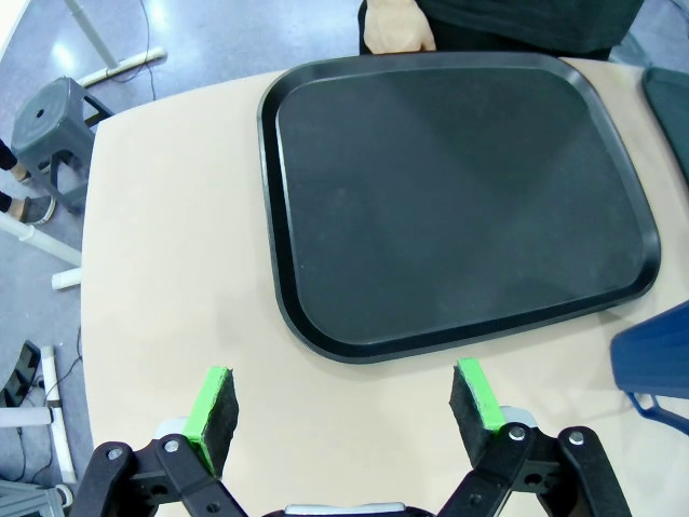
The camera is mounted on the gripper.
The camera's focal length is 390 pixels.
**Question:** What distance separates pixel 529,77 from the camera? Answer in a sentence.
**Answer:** It's 33.5 cm away.

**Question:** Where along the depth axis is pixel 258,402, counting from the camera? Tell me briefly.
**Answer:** Roughly 25.8 cm.

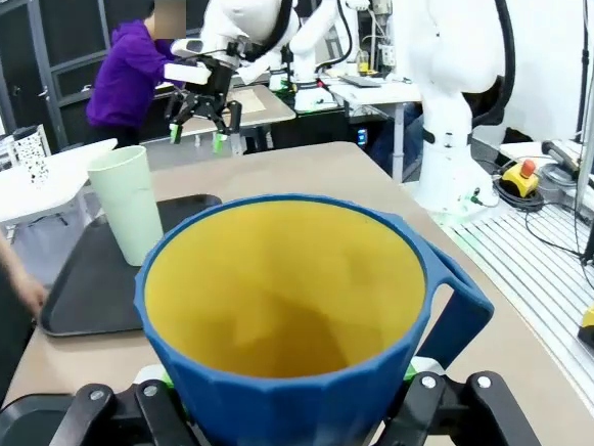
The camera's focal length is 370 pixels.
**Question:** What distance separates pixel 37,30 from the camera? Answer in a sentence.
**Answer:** It's 326.2 cm away.

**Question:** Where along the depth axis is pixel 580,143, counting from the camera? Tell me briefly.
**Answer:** Roughly 109.6 cm.

